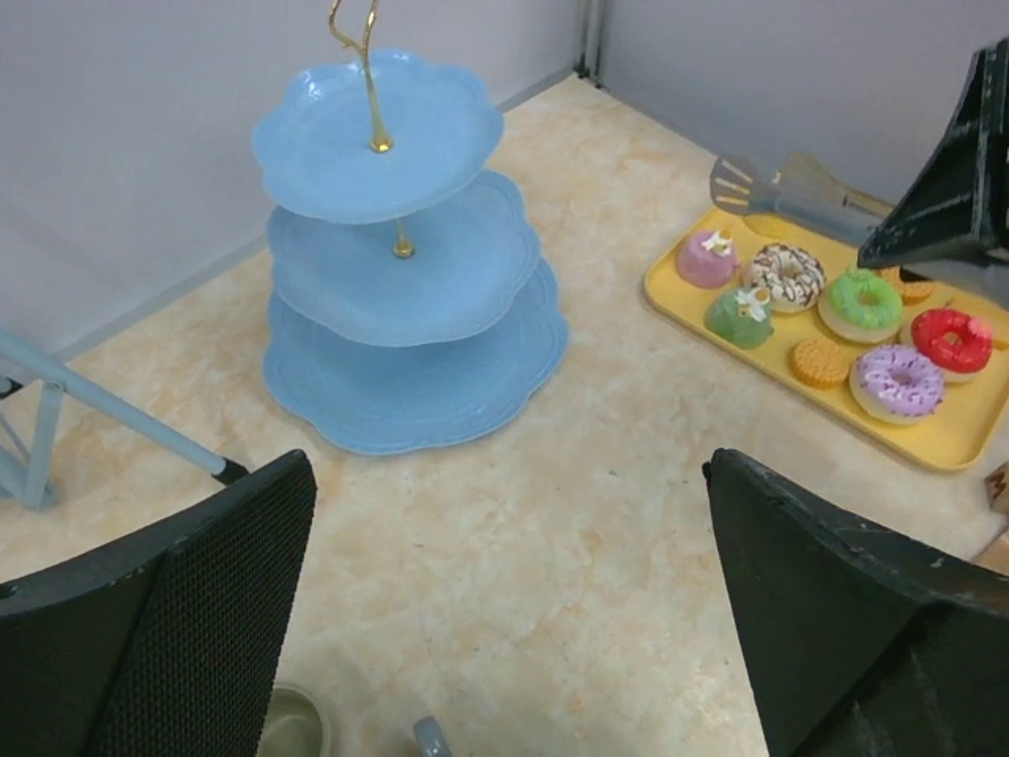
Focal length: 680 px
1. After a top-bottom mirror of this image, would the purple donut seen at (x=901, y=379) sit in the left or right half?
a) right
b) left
a
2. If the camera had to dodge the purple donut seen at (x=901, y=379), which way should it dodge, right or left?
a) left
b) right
a
